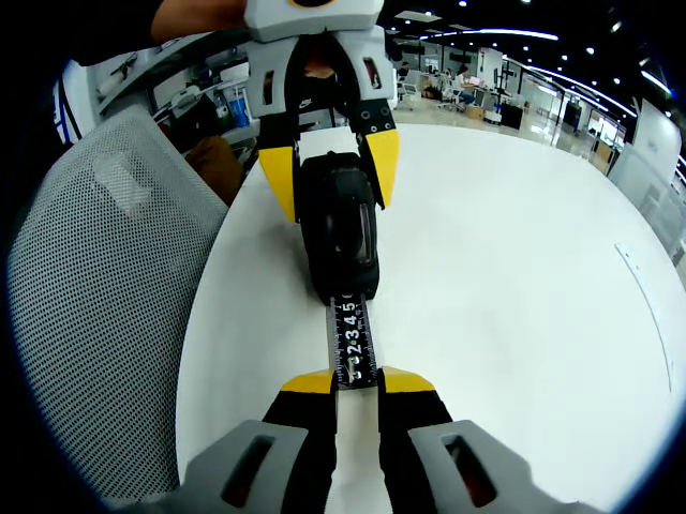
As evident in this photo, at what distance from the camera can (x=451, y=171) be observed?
0.946 feet

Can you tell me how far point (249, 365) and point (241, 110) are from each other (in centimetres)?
110.0

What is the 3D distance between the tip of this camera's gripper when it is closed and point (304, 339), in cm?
4.2

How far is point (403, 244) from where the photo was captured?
19.6 centimetres

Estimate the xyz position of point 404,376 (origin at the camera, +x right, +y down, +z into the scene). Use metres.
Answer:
(0.024, 0.052, 0.094)

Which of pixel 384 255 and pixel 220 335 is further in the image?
pixel 384 255

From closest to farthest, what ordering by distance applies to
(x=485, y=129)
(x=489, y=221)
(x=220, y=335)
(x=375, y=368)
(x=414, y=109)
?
(x=375, y=368), (x=220, y=335), (x=489, y=221), (x=485, y=129), (x=414, y=109)

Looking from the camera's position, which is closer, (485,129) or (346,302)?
(346,302)

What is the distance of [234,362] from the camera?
5.23 inches

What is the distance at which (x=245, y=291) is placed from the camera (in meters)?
0.172

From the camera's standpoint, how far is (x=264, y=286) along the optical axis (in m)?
0.175

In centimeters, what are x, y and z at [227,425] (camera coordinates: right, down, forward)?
(-8.0, 10.4, 10.3)

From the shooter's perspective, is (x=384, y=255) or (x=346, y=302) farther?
(x=384, y=255)

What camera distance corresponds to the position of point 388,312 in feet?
0.509

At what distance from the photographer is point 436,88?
11.657 ft

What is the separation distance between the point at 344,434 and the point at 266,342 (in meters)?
0.081

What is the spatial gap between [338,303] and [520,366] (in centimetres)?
14.0

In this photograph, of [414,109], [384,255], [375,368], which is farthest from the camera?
[414,109]

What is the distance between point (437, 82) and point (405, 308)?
5433 mm

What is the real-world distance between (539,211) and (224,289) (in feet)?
1.259

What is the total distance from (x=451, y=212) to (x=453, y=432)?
21.8cm

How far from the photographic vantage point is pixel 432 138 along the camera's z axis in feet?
1.267

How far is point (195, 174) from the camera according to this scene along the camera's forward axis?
0.217 meters

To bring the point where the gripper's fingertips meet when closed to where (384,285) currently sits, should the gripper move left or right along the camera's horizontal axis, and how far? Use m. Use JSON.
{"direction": "right", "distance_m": 0.020}

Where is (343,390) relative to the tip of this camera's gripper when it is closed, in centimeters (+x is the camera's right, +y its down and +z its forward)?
(-0.9, 1.3, -0.6)

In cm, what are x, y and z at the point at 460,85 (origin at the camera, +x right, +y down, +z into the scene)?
(222.9, -369.4, 318.9)

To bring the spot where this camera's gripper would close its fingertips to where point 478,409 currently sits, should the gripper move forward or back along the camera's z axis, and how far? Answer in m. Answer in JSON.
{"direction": "back", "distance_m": 0.022}
